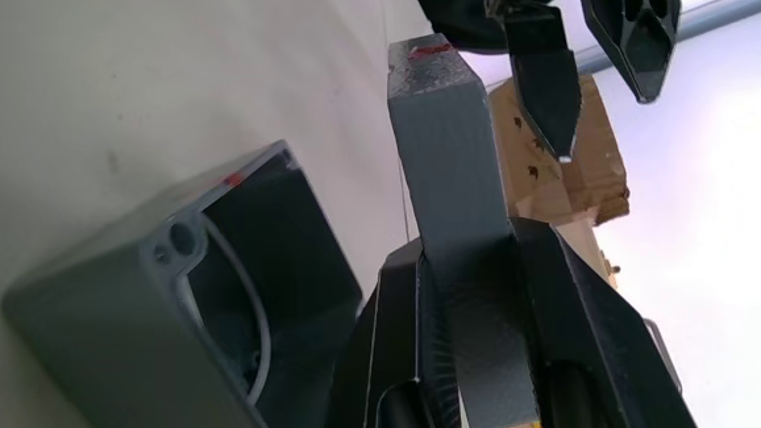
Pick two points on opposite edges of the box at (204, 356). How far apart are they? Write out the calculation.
True size ~ 8.8 cm
Edge pixels: (91, 425), (349, 270)
Apparent size = sqrt((349 - 91)**2 + (425 - 270)**2) = 301 px
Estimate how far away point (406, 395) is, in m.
0.06
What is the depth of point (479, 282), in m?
0.09
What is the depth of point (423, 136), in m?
0.08
